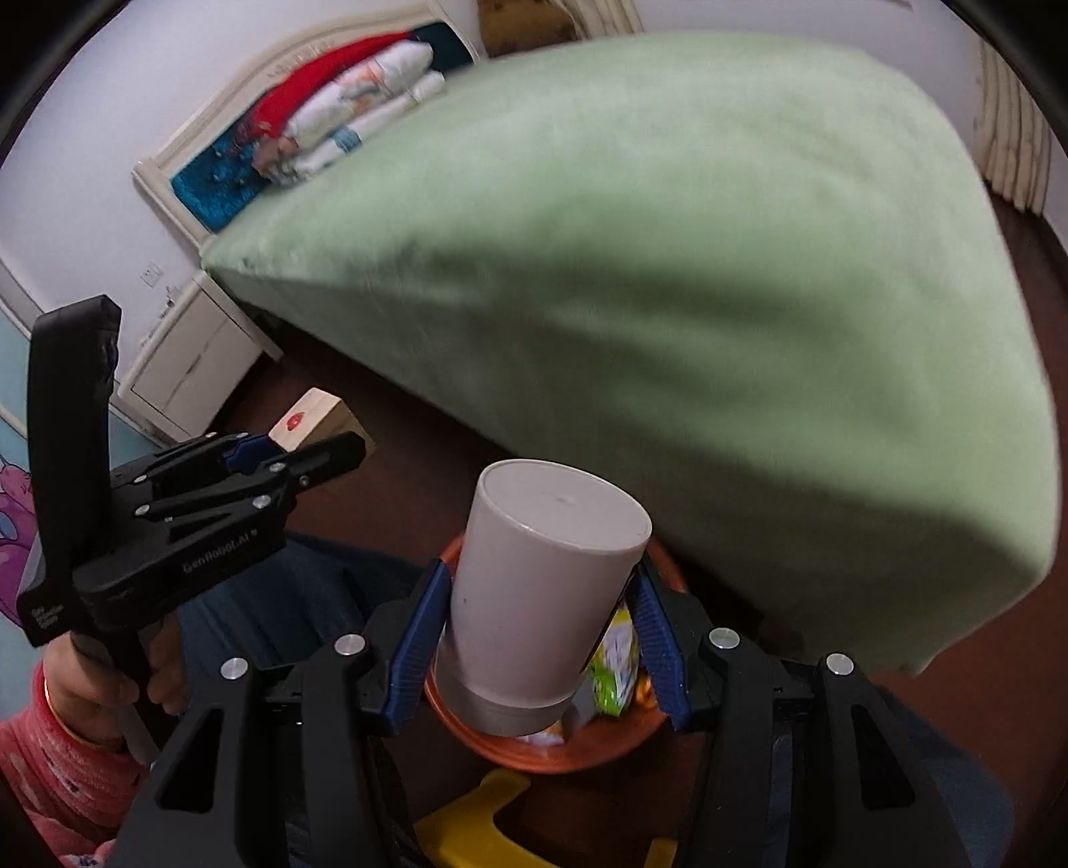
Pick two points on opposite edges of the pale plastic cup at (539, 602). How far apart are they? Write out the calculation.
True span ≈ 4.3 cm
Opposite edges: (453, 579), (609, 622)
Span in the image = √((609 - 453)² + (622 - 579)²) = 162 px
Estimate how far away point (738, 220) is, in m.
0.126
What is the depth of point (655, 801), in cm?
43.0
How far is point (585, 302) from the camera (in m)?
0.178
